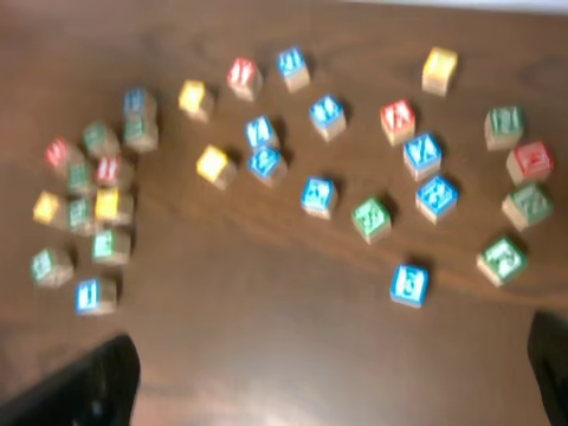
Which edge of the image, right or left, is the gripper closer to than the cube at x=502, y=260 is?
Left.
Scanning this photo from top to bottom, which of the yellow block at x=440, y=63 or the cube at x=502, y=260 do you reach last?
The cube.
